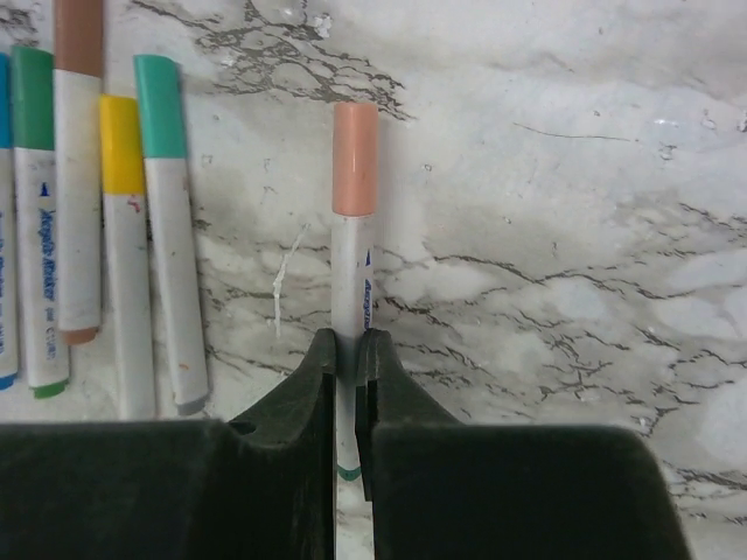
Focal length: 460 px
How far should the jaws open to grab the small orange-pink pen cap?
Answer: 1.2 centimeters.
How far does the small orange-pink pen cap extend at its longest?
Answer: 3.0 centimeters.
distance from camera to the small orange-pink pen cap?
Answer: 12.3 centimeters.
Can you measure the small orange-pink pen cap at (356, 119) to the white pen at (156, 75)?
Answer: 6.7 centimeters.
